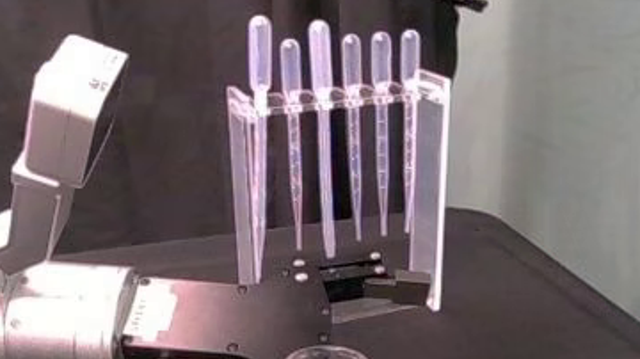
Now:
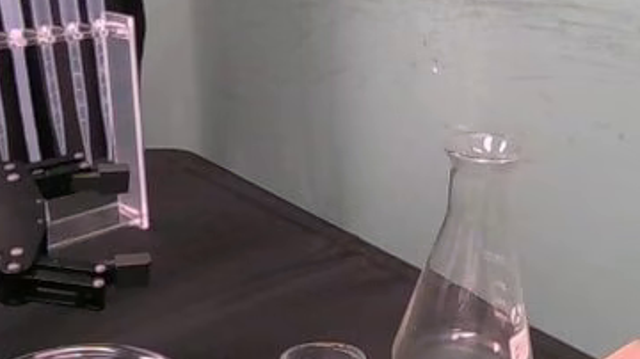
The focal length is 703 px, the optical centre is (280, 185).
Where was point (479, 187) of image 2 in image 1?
out of view
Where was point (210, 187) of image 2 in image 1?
[515, 267]
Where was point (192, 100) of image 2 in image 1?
[499, 142]
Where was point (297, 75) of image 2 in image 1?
[630, 131]
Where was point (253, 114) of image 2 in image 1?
[568, 167]
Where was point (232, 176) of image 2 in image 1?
[541, 256]
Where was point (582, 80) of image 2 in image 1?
out of view
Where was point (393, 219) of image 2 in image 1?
out of view
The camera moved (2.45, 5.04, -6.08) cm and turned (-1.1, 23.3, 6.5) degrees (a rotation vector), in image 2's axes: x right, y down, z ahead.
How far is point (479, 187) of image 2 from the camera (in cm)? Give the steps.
Same point in image 1: out of view, so can't triangulate
Depth by eye ~ 38.2 cm
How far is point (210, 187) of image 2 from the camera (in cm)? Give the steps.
Same point in image 1: (515, 267)
Lens distortion: small
Without the rotation = (515, 267) rotated by (1.1, -23.3, -6.5) degrees = (228, 240)
Parallax in y = 240 - 187 = 53 px
Pixels from centre = 240 - 185 = 55 px
Depth = (focal length * move down - pixels from centre * move ahead) / parallax = (703 * 5.04 - 55 * (-6.08)) / 53 = (3543.12 - (-334.4)) / 53 = 3877.52 / 53 = 73.2 cm
